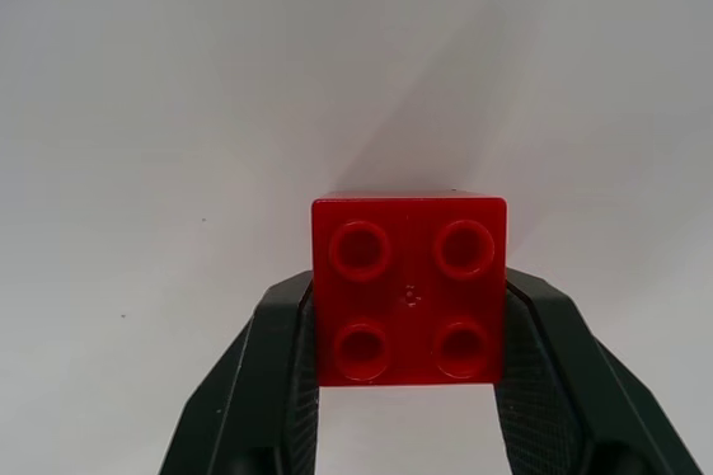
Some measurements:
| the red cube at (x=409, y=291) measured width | 1.2in |
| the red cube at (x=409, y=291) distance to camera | 3.2in |
